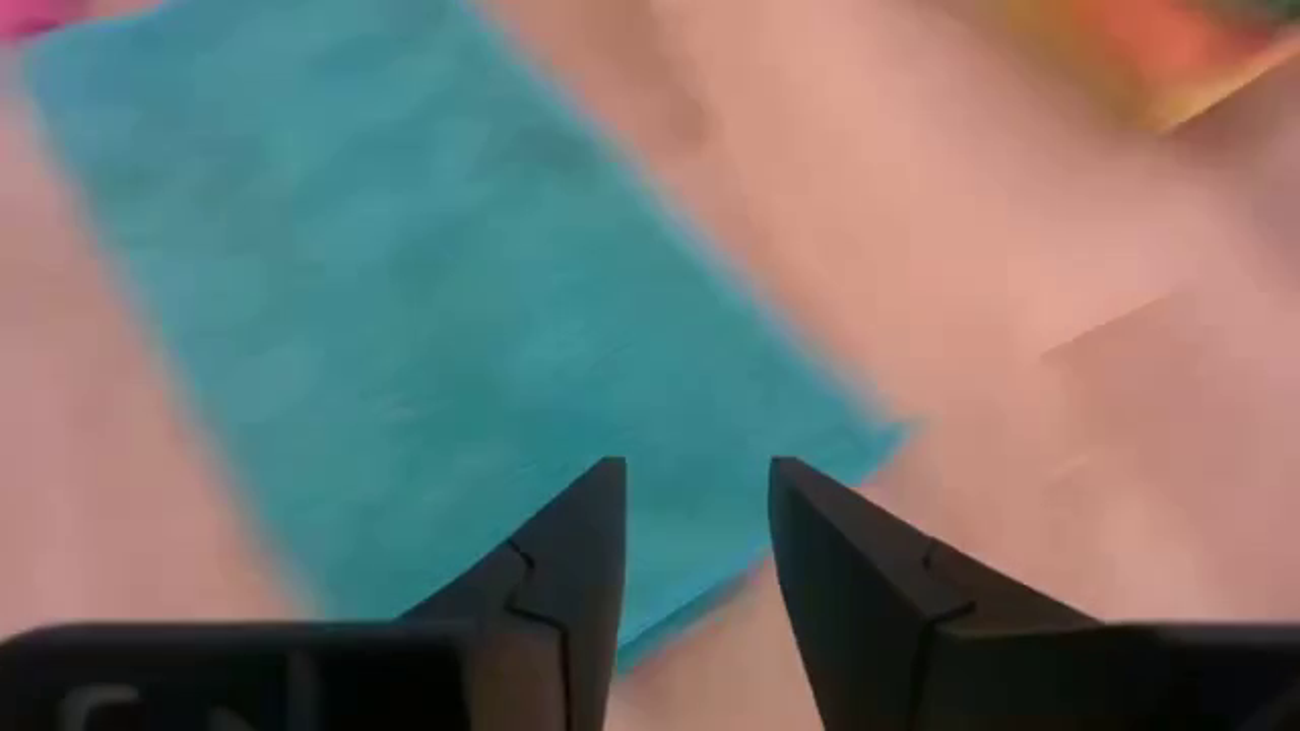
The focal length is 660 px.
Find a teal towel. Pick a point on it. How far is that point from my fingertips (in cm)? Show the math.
Where the fingertips would meet: pixel (710, 482), depth: about 10.9 cm
Teal towel: pixel (449, 323), depth: about 20.2 cm
Ahead = object depth - fingertip depth = 20.2 - 10.9 = 9.3 cm
Right of the fingertips: about -7.0 cm
Down from the fingertips: about -3.2 cm
Distance = sqrt(ahead^2 + right^2 + down^2) = sqrt(9.3^2 + (-7.0)^2 + (-3.2)^2) = 12.1 cm
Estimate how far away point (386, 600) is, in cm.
18.0
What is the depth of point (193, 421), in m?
0.204
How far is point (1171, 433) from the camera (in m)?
0.169
